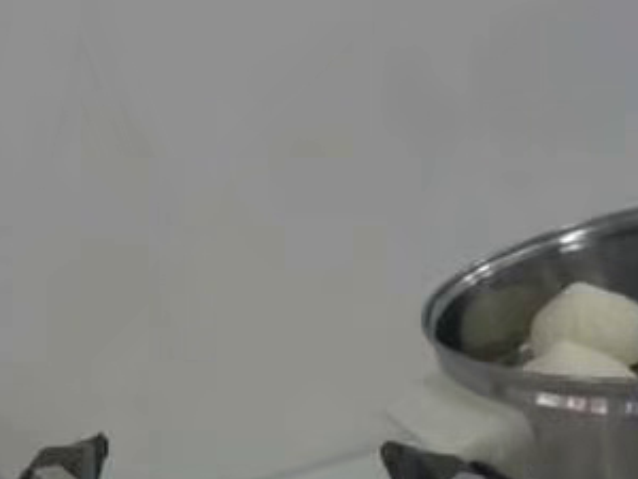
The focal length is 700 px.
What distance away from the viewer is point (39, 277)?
676 mm

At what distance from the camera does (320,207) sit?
0.704 m

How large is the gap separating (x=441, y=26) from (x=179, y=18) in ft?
0.813

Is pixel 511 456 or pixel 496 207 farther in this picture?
pixel 496 207

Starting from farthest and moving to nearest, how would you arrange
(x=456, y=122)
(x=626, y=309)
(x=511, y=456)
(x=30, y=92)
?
(x=456, y=122) → (x=30, y=92) → (x=626, y=309) → (x=511, y=456)

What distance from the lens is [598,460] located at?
32.8cm

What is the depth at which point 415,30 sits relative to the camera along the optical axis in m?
0.693

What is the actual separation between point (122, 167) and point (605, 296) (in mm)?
437

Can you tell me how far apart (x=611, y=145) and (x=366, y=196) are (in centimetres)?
23.9

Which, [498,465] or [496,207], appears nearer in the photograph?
[498,465]

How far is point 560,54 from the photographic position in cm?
71.0

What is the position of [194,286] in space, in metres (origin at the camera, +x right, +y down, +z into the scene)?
(-0.127, 0.047, 0.698)

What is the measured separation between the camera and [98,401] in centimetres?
69.9

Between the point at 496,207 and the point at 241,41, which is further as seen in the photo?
the point at 496,207

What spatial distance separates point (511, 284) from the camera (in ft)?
1.716

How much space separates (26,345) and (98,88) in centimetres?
27.0

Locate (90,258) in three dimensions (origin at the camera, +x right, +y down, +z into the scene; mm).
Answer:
(-230, 19, 681)

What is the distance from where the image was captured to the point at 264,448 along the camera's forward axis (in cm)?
72.7

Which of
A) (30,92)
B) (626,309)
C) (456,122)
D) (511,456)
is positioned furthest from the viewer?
(456,122)

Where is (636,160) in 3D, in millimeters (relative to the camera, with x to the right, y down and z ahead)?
(303, -74, 727)

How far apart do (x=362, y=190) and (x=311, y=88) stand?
111 millimetres

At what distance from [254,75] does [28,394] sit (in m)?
0.397

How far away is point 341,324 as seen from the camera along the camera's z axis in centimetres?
72.2
